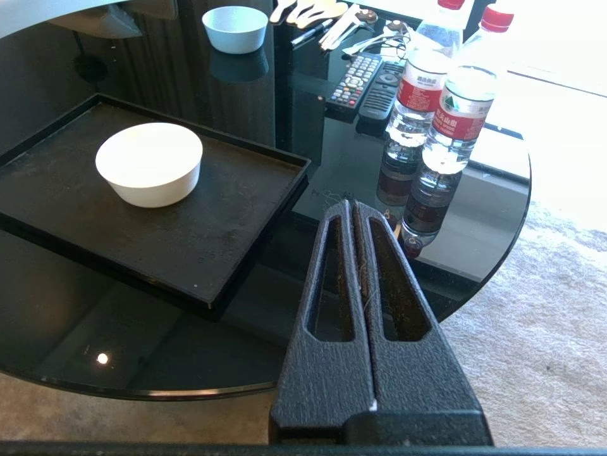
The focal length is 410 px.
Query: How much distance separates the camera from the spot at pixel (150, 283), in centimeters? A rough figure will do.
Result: 43 centimeters.
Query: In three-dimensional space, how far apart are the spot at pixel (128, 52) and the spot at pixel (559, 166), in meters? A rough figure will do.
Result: About 1.27 meters.
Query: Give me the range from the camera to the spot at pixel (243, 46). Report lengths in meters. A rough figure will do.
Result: The camera is 0.76 meters from the spot at pixel (243, 46).
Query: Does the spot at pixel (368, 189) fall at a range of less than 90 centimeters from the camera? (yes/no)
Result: yes
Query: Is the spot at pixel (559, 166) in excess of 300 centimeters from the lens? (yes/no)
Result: no
